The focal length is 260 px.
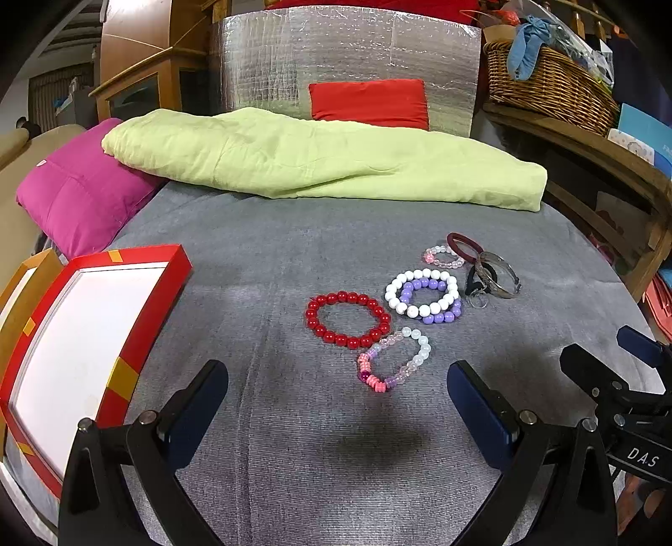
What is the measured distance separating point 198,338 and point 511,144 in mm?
1217

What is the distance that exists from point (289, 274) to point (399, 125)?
737 millimetres

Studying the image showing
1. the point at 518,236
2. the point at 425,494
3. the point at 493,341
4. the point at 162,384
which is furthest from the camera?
the point at 518,236

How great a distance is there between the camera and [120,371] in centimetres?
13.0

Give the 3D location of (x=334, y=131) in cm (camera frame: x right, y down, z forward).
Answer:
(-0.2, -30.4, 43.5)

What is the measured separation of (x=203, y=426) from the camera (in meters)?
0.077

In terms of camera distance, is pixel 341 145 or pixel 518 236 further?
pixel 341 145

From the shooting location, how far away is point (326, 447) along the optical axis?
0.133 meters

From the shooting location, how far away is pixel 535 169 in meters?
0.363

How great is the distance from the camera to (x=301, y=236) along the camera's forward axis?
0.986ft

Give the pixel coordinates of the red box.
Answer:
(126, 332)

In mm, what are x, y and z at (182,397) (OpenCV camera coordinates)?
(-54, 38, 74)

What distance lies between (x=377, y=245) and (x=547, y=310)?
212 millimetres

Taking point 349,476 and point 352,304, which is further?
point 352,304

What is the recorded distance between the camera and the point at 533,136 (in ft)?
1.714

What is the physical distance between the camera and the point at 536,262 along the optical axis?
0.280m

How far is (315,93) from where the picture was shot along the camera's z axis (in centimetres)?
71.8

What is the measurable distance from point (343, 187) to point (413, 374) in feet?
1.020
